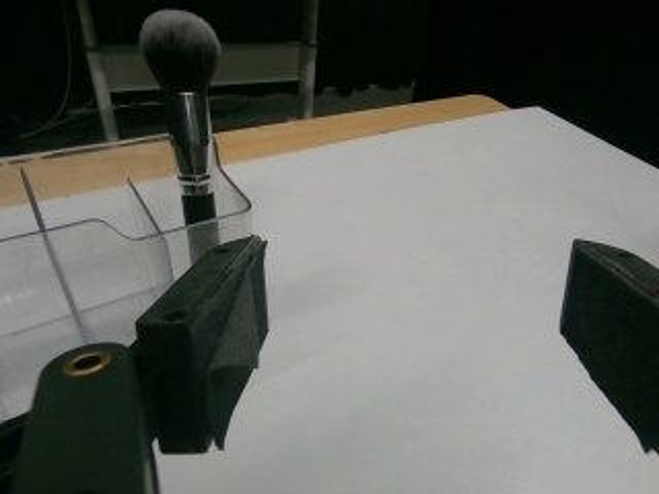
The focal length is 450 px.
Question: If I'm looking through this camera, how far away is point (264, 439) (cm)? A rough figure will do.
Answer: 22 cm from the camera.

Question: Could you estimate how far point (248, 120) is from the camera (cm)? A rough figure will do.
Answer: I'd say 205 cm.

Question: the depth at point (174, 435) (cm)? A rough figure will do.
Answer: It's roughly 7 cm from the lens.

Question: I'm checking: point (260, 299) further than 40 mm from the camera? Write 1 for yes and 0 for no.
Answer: 1

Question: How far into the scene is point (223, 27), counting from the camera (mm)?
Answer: Estimated at 1708 mm.

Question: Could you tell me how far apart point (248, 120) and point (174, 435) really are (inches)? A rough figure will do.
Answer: Estimated: 82 in.

